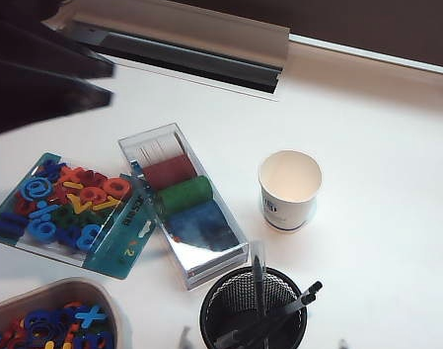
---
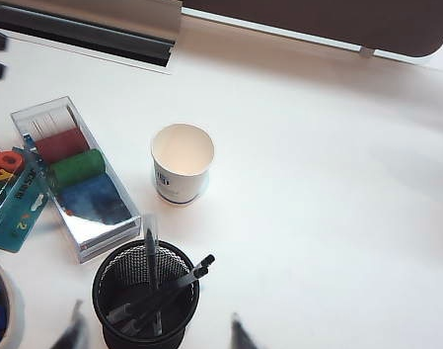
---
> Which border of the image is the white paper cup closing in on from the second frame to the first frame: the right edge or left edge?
right edge
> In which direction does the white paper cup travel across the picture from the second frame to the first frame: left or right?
right
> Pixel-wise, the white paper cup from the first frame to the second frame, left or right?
left
